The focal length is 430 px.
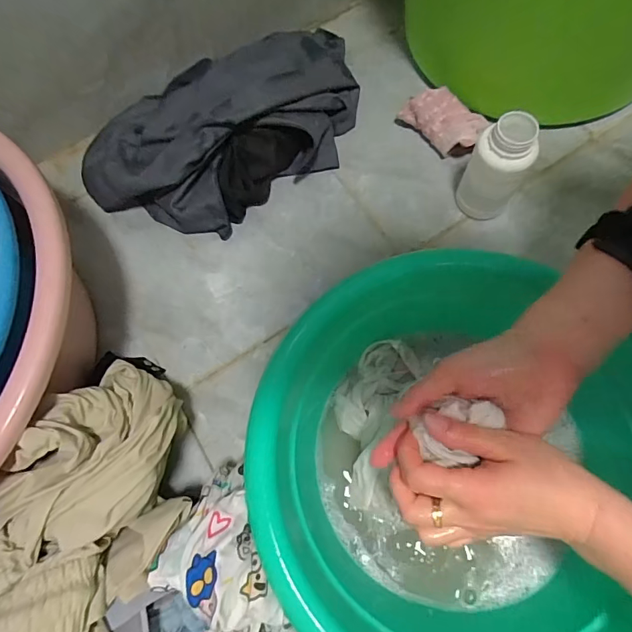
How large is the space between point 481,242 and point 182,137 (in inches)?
14.47

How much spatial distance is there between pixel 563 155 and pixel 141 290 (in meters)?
0.55

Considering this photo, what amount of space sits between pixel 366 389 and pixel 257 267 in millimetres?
194

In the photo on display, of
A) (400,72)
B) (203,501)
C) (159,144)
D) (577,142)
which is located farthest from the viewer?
(400,72)

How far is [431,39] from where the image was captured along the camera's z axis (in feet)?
2.23

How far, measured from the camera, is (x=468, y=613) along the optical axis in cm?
35.4

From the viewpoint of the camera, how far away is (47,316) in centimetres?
33.0

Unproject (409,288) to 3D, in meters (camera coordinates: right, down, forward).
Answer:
(0.084, -0.024, 0.384)

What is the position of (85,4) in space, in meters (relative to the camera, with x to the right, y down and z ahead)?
(-0.256, -0.346, 0.475)

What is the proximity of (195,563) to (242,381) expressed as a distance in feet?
0.63

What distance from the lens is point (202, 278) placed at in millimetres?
504

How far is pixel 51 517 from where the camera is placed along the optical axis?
298 mm

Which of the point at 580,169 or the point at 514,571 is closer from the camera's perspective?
the point at 514,571

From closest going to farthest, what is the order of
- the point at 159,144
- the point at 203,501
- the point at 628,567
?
the point at 628,567 → the point at 203,501 → the point at 159,144

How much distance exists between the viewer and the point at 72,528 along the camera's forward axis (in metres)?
0.30

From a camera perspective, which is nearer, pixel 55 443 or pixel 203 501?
pixel 55 443

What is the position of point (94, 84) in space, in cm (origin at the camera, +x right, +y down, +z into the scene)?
(-28.4, -29.6, 54.6)

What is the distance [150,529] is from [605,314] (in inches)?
13.90

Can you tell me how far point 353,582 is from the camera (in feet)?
1.15

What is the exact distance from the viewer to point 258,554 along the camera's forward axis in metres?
0.31

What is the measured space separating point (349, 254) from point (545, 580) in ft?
1.20

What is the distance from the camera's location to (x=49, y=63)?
1.650ft
